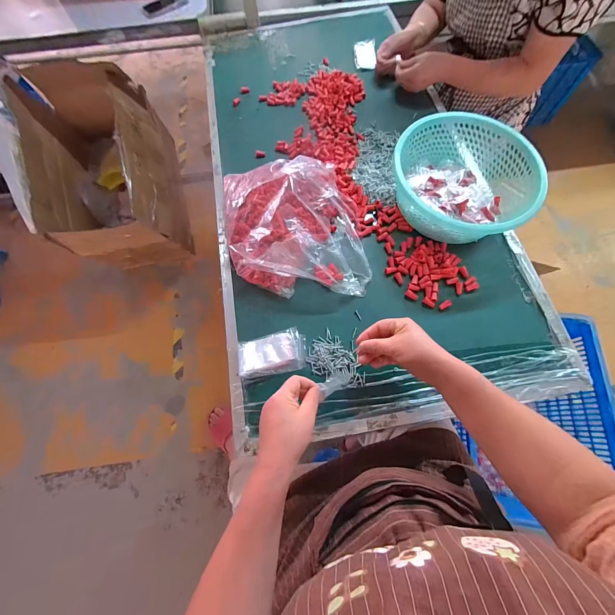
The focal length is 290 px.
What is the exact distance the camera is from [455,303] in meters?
0.549

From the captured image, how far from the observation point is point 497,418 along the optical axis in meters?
0.346

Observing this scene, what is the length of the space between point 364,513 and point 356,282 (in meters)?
0.370

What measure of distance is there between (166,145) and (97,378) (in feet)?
3.639

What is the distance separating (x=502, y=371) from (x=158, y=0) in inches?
60.89

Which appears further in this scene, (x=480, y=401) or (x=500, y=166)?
(x=500, y=166)

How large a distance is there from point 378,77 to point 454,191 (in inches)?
18.40

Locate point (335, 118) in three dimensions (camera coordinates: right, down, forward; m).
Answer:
(0.072, -0.482, 0.746)

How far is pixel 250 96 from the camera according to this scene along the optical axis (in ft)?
2.625

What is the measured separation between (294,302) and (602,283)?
1602 millimetres

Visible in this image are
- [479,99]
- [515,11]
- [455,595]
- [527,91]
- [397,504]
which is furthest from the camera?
[479,99]

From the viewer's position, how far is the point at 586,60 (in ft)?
4.920

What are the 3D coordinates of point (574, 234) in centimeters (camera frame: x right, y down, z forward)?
(134.8, -36.9, 148.0)

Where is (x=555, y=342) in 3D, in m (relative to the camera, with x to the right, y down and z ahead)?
(0.440, 0.061, 0.518)

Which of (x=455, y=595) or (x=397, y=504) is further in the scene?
(x=397, y=504)

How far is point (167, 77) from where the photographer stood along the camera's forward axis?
2.043m

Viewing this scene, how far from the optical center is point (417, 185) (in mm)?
611

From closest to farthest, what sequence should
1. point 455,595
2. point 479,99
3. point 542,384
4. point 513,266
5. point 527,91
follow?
point 455,595
point 542,384
point 513,266
point 527,91
point 479,99

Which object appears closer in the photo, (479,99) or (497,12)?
(497,12)

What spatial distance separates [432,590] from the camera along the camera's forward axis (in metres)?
0.191

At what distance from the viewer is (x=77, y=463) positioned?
120.2 cm

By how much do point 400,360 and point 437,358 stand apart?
48 mm

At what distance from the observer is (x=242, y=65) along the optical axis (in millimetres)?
859
